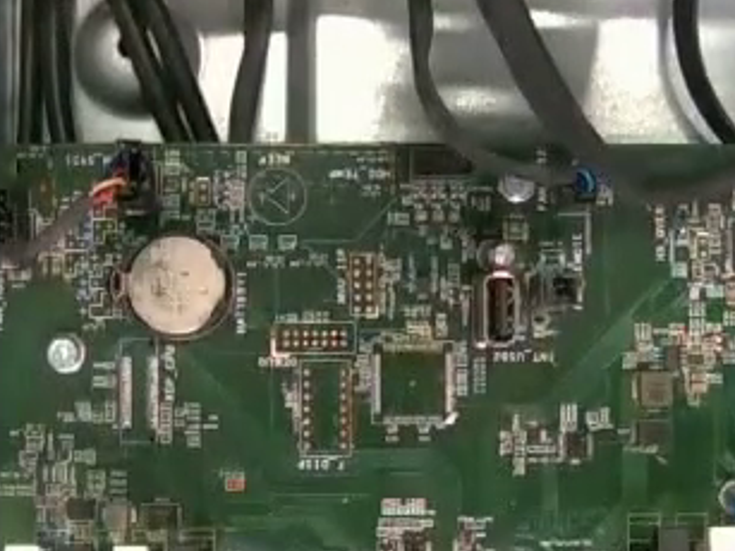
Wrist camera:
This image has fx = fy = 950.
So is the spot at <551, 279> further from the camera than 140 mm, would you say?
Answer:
yes
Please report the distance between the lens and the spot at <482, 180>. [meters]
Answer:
about 0.204 m
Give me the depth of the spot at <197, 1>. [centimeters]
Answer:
about 22.1 cm
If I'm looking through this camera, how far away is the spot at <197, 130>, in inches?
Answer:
about 8.4 in
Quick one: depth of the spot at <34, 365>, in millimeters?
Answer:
about 200 mm
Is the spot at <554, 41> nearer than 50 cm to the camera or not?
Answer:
yes
